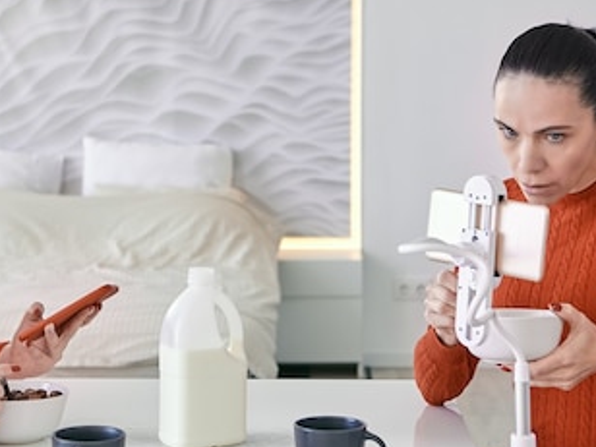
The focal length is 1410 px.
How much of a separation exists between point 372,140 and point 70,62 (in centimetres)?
127

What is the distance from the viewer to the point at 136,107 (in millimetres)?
5752

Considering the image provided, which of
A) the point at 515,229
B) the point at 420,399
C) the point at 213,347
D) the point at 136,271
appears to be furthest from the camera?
the point at 136,271

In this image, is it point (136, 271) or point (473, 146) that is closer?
point (136, 271)

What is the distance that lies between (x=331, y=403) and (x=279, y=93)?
3887mm

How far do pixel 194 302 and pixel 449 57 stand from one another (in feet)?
13.7

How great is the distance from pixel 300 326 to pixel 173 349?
12.3 ft

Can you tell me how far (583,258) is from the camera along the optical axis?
1.92 meters

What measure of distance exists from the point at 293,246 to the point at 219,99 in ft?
2.20

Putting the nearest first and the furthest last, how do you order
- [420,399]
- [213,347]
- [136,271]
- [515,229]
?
[515,229], [213,347], [420,399], [136,271]

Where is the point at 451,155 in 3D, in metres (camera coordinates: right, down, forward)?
(0.62, -0.27, 5.73)

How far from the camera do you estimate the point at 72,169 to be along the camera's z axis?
5.74 m

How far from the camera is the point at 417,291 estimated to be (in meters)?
5.71

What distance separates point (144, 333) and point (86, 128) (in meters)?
1.94

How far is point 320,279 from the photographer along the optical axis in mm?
5390

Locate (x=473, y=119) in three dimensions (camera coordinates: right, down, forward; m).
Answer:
(0.70, -0.42, 5.72)

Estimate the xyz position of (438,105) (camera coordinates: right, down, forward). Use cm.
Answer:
(56, -47, 571)

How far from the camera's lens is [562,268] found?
6.36 ft

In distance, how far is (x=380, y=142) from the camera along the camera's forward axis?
5712mm

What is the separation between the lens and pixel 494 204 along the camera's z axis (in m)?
1.40

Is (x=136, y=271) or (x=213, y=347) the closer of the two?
(x=213, y=347)

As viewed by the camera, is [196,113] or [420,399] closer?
[420,399]

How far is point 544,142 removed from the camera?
1.90 metres
